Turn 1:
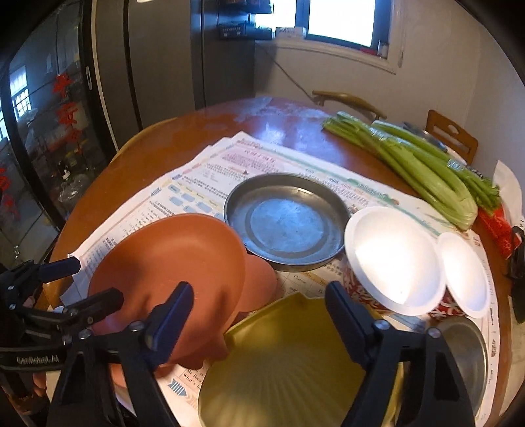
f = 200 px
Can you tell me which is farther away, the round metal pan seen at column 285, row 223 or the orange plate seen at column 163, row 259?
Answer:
round metal pan
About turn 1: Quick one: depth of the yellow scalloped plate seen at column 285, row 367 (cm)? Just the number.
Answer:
12.7
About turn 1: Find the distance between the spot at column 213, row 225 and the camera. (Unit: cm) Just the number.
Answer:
18.6
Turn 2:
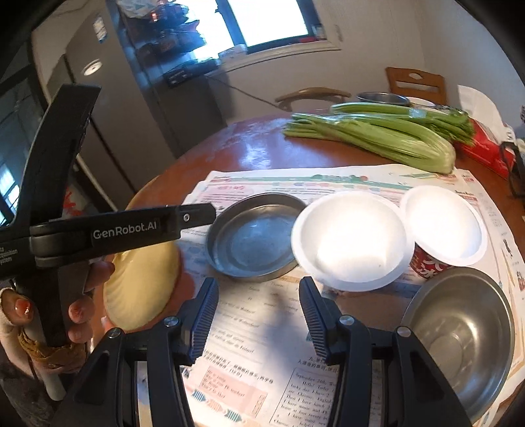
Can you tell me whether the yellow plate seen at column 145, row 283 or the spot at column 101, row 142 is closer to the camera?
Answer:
yellow plate seen at column 145, row 283
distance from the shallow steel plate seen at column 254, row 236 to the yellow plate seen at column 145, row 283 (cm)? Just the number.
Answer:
16.1
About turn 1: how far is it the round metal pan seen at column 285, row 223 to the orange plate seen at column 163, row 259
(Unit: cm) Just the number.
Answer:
13.5
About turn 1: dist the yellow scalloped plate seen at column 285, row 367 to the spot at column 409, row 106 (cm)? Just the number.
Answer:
148.4
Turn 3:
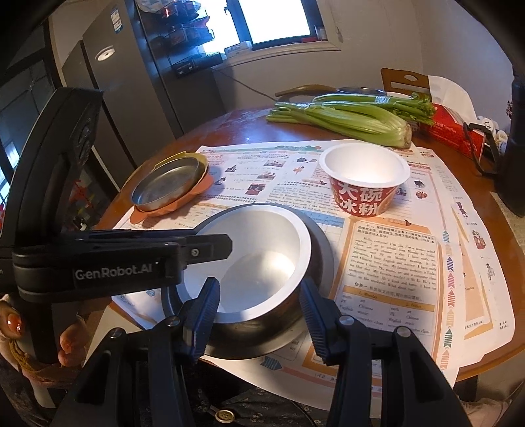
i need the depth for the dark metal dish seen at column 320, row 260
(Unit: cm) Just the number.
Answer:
14.8
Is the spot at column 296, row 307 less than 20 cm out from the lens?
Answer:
yes
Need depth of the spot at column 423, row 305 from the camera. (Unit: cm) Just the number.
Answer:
12.7
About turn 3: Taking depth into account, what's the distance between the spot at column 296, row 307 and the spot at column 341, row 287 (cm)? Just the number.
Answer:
6.6
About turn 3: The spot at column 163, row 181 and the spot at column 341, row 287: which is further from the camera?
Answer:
spot at column 163, row 181
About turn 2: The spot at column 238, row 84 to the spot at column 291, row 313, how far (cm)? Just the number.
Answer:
143.7
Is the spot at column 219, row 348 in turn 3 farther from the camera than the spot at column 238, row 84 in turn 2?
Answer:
no
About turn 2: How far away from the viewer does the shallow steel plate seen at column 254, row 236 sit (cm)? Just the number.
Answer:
26.4
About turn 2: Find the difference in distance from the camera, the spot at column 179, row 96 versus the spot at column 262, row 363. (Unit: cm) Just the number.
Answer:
70.8
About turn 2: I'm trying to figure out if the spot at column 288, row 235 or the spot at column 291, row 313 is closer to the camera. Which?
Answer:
spot at column 291, row 313
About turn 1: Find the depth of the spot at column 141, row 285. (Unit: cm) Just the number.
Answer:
16.3
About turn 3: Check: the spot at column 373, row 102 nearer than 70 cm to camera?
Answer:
yes
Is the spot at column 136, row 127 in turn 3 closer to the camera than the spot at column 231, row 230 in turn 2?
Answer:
no
